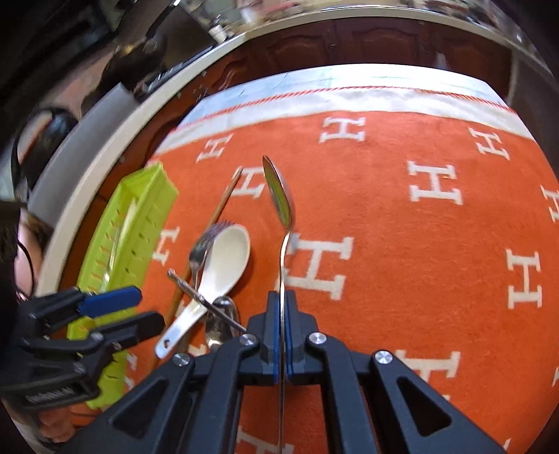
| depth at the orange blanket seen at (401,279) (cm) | 11.9 |
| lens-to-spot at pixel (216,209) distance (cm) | 20.4 |
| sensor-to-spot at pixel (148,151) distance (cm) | 39.9 |
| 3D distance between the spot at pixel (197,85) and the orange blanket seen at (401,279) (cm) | 67.0 |
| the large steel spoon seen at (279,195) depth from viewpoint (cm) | 13.9 |
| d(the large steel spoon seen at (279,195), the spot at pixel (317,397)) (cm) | 13.3 |
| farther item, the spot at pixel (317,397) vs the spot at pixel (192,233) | spot at pixel (192,233) |
